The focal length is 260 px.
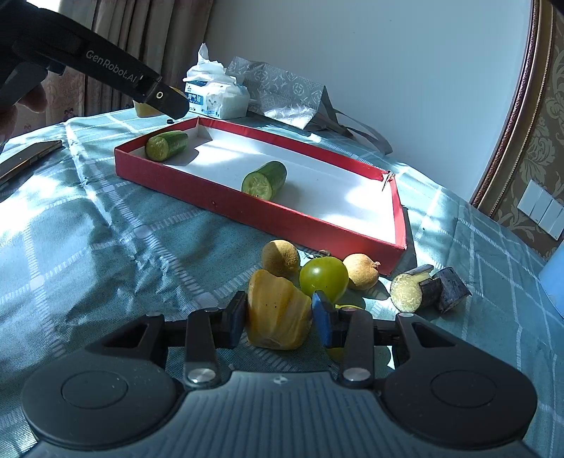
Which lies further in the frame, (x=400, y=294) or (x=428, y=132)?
(x=428, y=132)

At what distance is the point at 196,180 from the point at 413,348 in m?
0.218

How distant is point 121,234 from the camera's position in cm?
19.2

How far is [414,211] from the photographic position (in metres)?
0.366

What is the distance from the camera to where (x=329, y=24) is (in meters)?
0.671

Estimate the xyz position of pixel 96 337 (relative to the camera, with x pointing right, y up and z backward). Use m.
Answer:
(-0.107, -0.060, -0.119)

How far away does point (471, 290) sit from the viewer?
0.239 m

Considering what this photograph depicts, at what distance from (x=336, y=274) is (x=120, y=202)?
0.689 ft

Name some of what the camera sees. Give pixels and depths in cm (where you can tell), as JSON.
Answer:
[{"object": "checked cloth", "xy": [106, 229], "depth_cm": 19.2}, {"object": "green tomato", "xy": [323, 276], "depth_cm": 17.5}, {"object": "phone", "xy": [28, 158]}, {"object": "tray", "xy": [268, 215], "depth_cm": 22.5}]

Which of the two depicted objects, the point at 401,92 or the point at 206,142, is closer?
the point at 206,142

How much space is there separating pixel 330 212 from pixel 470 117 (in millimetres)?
618

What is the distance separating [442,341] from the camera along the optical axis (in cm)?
6.7

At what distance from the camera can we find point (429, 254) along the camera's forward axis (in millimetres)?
275

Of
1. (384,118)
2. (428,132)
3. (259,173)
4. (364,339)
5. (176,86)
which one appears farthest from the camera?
(176,86)

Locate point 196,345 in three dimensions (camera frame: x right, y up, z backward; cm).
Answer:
(-2.4, -3.2, -7.0)

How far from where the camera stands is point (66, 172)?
0.244m

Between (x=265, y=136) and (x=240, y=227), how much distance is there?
7.88 inches

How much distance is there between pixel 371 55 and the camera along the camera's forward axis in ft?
2.114
